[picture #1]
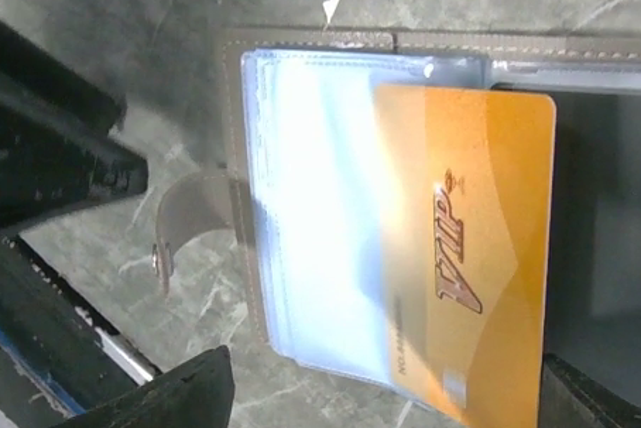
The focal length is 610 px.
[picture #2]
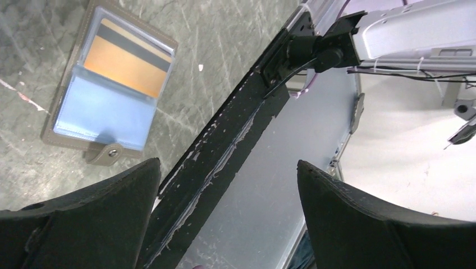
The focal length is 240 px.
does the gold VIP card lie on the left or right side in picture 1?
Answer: right
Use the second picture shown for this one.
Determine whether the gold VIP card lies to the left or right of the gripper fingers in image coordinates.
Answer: left
